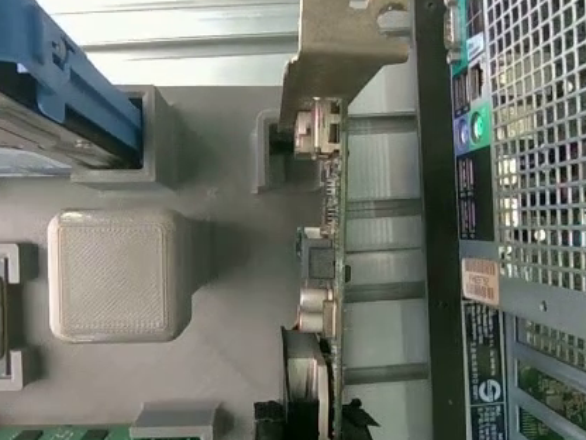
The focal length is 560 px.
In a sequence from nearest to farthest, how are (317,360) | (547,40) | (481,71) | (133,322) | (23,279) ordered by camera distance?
(133,322), (317,360), (547,40), (481,71), (23,279)

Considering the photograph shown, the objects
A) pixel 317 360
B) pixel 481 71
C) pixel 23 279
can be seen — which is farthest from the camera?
pixel 23 279

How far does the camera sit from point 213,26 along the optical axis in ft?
0.871

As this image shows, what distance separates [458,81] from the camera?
244 millimetres

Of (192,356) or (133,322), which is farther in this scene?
(192,356)

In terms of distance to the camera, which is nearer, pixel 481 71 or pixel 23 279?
pixel 481 71

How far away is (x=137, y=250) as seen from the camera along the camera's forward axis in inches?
4.62

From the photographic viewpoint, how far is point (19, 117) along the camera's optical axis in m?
0.132

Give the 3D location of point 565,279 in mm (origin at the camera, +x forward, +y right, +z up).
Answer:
(167, 82, -18)

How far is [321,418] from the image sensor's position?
13.5cm

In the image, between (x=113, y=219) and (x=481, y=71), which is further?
(x=481, y=71)

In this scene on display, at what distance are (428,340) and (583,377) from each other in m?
0.090

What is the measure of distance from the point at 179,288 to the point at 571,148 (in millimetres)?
119

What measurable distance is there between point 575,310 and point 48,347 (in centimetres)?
21.9

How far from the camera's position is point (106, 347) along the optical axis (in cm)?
25.5

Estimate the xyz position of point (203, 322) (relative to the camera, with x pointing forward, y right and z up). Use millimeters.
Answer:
(258, -42, -48)

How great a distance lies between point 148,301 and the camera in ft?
0.384

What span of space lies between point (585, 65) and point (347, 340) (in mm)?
160

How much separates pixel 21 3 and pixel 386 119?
0.612 feet

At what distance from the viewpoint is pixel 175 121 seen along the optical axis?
25.4 centimetres

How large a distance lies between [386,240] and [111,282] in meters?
0.172

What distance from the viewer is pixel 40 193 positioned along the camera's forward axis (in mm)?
252

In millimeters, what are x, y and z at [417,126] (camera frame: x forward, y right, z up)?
(256, 57, 42)
